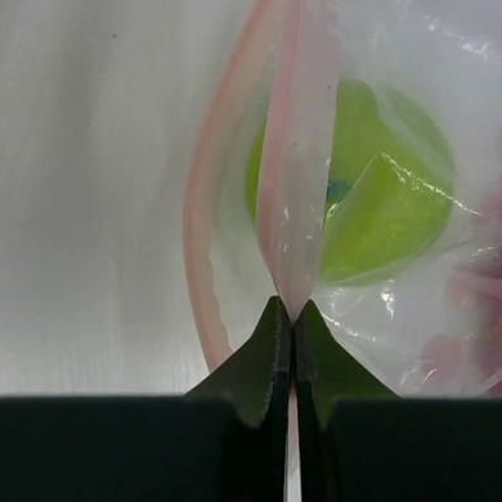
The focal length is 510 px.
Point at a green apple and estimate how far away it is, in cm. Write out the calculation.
Location: (391, 158)
Edges: (381, 277), (400, 93)
Apparent span = sqrt((400 - 381)^2 + (277 - 93)^2) = 185 px
Physical span ≈ 9.1 cm
Depth = focal length * physical span / apparent span = 510 * 9.1 / 185 = 25.1 cm
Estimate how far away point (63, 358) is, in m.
0.22
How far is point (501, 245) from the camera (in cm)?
26.0
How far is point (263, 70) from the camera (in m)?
0.23
